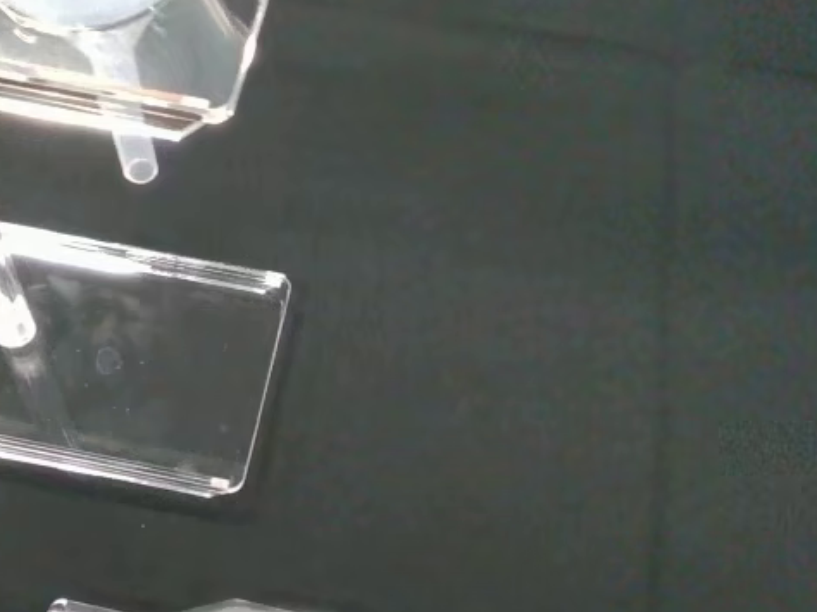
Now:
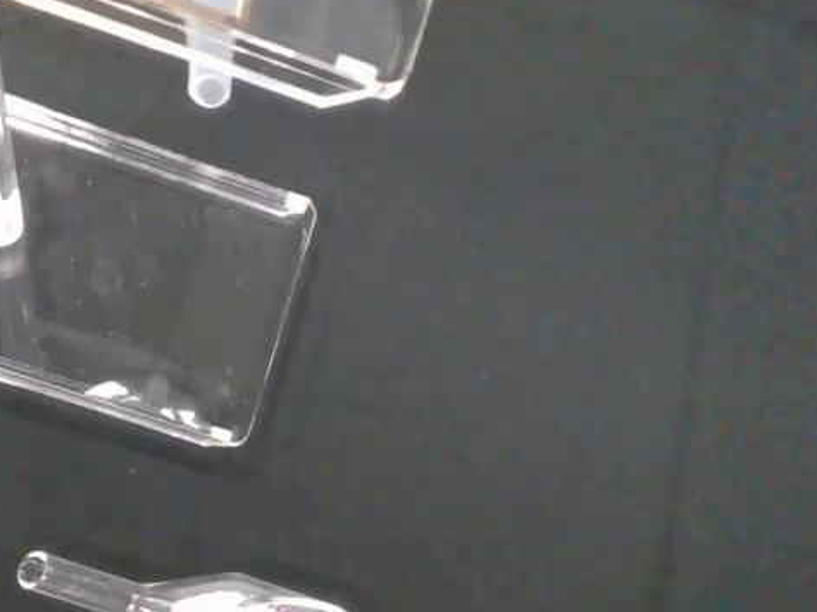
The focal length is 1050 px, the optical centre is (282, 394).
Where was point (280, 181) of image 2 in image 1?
[257, 264]
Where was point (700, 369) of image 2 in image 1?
[670, 377]
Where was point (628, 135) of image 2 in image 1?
[575, 182]
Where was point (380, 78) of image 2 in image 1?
[211, 106]
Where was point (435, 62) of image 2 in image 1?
[389, 147]
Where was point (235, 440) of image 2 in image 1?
[231, 487]
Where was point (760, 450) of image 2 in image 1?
[740, 444]
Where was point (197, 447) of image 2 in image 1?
[199, 498]
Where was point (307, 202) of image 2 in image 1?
[282, 277]
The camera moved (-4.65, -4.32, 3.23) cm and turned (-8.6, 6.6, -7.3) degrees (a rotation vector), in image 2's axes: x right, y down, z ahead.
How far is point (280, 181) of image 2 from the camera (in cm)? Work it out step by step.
In image 1: (257, 264)
Lens distortion: small
Corrected for the turn = (257, 264) rotated by (8.6, -6.6, 7.3) degrees = (160, 88)
Disparity in x = 160 - 280 = -120 px
Pixels from centre = 160 - 282 = -122 px
Depth = (focal length * move right - pixels from centre * move ahead) / disparity = (1050 * (-4.65) - (-122) * 3.23) / (-120) = (-4882.5 - (-394.06)) / (-120) = -4488.44 / (-120) = 37.4 cm
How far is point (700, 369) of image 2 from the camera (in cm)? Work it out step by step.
In image 1: (670, 377)
Lens distortion: small
Corrected for the turn = (670, 377) rotated by (8.6, -6.6, 7.3) degrees = (550, 262)
Disparity in x = 550 - 700 = -150 px
Pixels from centre = 550 - 282 = 268 px
Depth = (focal length * move right - pixels from centre * move ahead) / disparity = (1050 * (-4.65) - 268 * 3.23) / (-150) = (-4882.5 - 865.64) / (-150) = -5748.14 / (-150) = 38.3 cm
